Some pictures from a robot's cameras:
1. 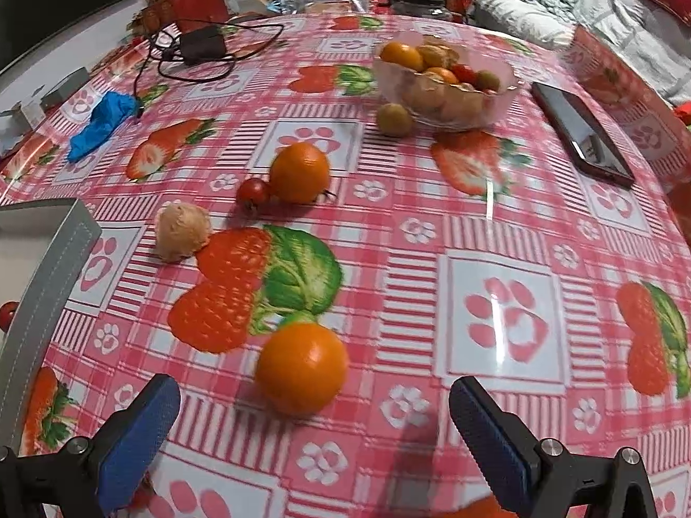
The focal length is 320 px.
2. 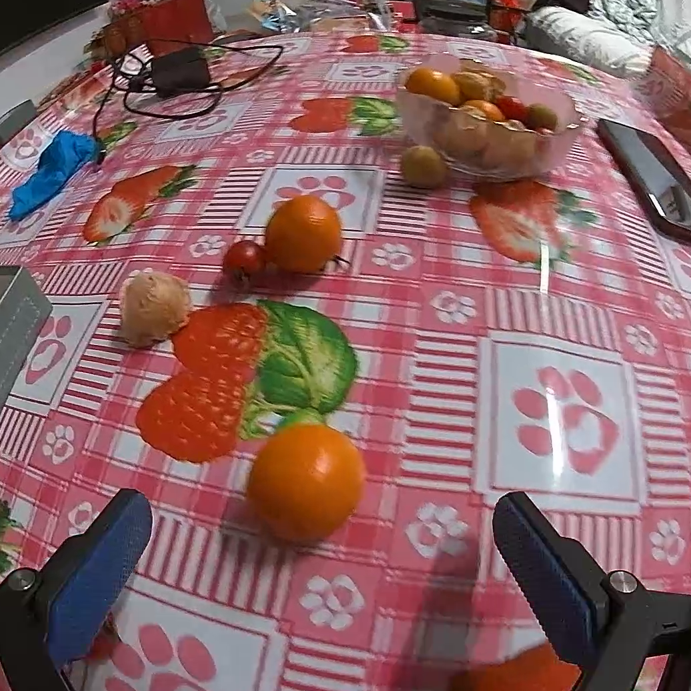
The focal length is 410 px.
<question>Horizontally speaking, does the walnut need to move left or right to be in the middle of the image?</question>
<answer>right</answer>
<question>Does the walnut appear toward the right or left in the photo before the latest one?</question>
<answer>left</answer>
